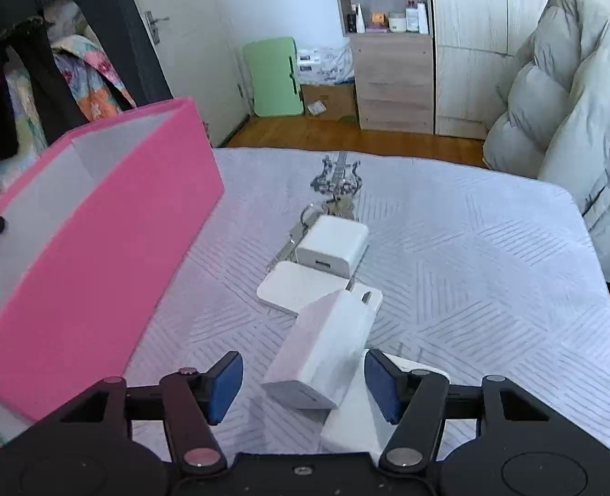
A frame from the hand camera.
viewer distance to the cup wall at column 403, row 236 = Not in this picture.
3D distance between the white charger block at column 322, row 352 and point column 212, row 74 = 224.3 cm.
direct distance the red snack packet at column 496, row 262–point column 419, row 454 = Can't see any red snack packet.
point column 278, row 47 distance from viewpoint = 204.8 cm.
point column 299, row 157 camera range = 38.5 cm.
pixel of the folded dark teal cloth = Folded dark teal cloth not visible.
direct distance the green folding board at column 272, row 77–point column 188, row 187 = 225.5 cm.
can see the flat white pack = True.
